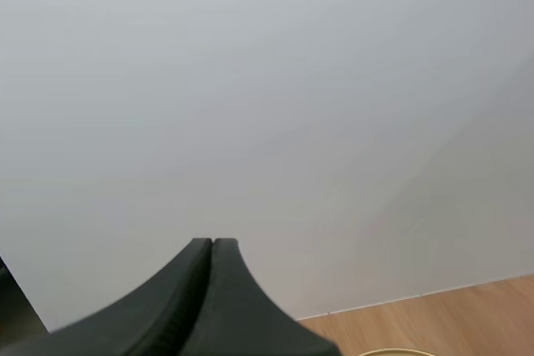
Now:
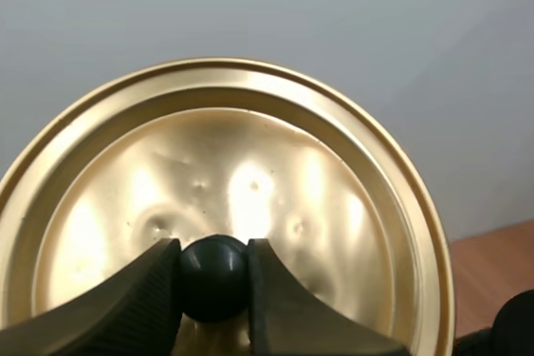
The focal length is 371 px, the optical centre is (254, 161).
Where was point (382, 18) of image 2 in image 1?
out of view
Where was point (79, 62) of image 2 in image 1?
[222, 59]
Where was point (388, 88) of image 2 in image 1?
[511, 53]
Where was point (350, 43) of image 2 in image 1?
[457, 12]
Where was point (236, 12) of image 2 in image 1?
[342, 1]
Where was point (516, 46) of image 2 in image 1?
out of view
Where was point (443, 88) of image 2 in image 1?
out of view
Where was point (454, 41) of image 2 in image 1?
out of view
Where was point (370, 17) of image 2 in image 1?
out of view
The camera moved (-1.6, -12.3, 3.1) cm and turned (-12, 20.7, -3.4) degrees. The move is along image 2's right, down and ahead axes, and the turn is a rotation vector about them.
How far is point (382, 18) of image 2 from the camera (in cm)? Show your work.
Match in image 1: out of view, so can't triangulate
Depth by eye ~ 39.3 cm
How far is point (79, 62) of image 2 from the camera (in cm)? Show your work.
Match in image 1: (222, 59)
Lens distortion: small
Without the rotation = (222, 59) rotated by (12, -20.7, 3.4) degrees = (76, -55)
Shift in y = -55 - 62 = -117 px
Pixels from centre = -55 - 161 = -216 px
Depth = (focal length * move down - pixels from centre * move ahead) / shift = (371 * (-12.3) - (-216) * 3.1) / (-117) = (-4563.3 - (-669.6)) / (-117) = -3893.7 / (-117) = 33.3 cm
